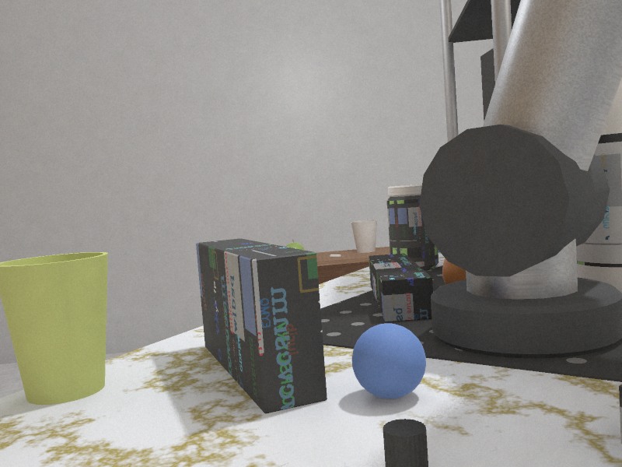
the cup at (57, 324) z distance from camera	35.8 cm.
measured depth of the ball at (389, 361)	31.3 cm.
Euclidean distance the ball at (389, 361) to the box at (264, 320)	7.2 cm.
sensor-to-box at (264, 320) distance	32.0 cm.
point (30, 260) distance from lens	40.4 cm.
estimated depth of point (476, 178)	39.5 cm.
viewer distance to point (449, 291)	45.2 cm.
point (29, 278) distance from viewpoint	35.0 cm.
